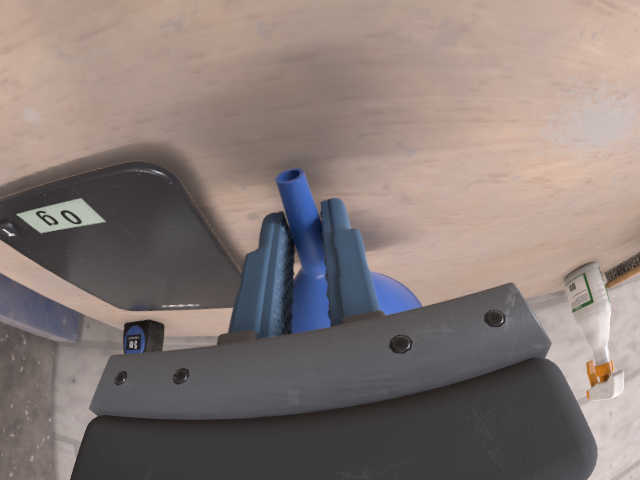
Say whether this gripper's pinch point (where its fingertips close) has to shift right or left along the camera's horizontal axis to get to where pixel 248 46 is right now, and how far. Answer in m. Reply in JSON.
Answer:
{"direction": "left", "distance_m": 0.019}

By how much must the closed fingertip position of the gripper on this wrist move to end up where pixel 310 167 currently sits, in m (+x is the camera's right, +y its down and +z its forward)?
(0.001, -0.028, 0.005)

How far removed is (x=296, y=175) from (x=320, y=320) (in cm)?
7.2

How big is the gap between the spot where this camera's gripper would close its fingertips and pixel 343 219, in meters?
0.03

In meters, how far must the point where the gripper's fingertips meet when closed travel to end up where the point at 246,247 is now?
0.09

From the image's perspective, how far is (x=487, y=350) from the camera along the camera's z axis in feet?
0.17

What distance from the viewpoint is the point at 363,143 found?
0.479 feet

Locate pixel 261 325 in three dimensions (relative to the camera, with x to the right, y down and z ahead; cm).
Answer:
(-1.7, 2.6, 9.3)

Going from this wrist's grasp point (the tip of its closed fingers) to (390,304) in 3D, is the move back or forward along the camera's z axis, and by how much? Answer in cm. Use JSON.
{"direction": "forward", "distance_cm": 2.1}

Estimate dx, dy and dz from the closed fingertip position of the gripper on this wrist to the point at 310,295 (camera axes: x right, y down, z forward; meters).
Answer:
(0.001, 0.036, 0.004)

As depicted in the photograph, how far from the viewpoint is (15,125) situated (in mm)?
97

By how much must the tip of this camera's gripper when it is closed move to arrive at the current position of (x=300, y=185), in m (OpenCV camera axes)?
(-0.002, -0.013, -0.028)

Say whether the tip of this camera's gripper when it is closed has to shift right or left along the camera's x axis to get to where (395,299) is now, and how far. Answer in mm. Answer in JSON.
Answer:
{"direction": "right", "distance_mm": 50}

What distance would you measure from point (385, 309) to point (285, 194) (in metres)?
0.09

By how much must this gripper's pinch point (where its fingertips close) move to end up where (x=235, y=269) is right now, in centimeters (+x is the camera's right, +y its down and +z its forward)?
(-5.4, 2.9, 7.0)

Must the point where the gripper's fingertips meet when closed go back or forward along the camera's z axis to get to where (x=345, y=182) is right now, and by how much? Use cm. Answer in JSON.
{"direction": "forward", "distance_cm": 1.9}

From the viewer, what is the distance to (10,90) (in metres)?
0.08

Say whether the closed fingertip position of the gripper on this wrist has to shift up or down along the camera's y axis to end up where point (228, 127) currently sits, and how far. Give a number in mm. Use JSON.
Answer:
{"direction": "up", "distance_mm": 40}

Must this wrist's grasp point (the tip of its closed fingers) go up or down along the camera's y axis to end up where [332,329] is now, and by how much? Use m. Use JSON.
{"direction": "down", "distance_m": 0.028}
